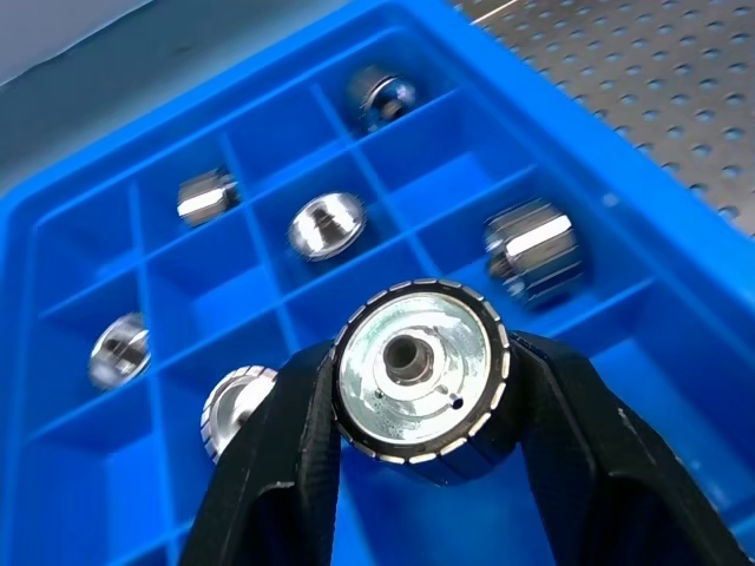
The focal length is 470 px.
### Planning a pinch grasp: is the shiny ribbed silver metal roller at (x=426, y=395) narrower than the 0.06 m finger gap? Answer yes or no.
Yes

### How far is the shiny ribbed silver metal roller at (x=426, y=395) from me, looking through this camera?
I'd say 0.091 m.

